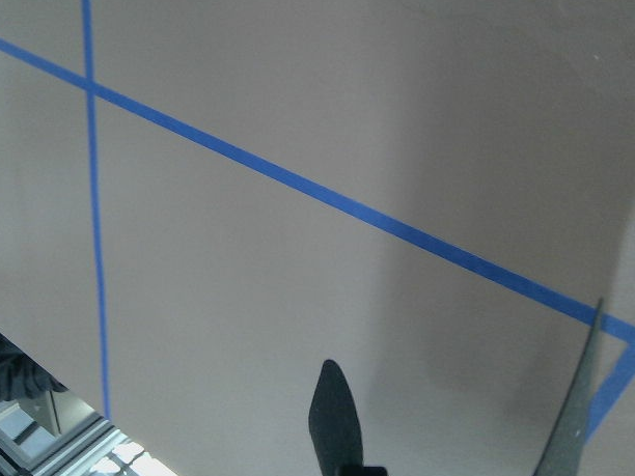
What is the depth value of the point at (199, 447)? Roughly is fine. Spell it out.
forty-nine centimetres
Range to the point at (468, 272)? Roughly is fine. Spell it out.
twenty-seven centimetres
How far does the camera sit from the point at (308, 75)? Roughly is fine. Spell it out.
twenty-eight centimetres
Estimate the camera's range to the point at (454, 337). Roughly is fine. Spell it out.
twenty-nine centimetres
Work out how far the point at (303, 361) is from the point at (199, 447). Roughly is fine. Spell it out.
twenty centimetres
